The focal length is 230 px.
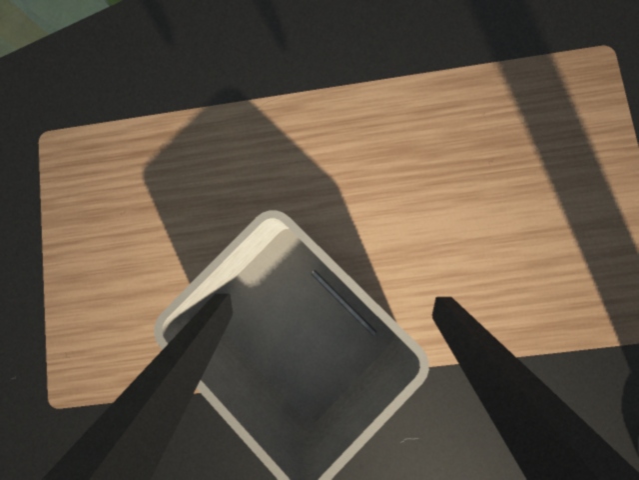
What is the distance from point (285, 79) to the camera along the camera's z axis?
0.243 metres

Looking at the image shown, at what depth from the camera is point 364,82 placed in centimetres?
23.9

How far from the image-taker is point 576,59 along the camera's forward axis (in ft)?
0.759

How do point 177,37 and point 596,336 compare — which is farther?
point 177,37

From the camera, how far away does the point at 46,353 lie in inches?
9.18

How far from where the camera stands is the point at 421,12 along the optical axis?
0.242 meters

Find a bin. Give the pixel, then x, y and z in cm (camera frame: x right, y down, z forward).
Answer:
(297, 352), at (-2.1, 10.6, 22.0)

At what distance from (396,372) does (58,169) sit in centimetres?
38.4

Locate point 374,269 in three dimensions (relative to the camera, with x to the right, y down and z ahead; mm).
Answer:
(54, 28, 225)

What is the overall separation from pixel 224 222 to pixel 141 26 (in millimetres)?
238

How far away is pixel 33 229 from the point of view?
244mm

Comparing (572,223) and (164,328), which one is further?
(572,223)

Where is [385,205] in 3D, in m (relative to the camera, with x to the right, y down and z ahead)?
(0.065, -0.034, 0.229)

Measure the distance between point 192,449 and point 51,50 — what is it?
0.445m

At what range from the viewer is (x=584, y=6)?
0.235m

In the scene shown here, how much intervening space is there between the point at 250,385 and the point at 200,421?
0.263 ft

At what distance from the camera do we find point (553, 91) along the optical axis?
230 millimetres

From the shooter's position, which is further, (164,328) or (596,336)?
(596,336)
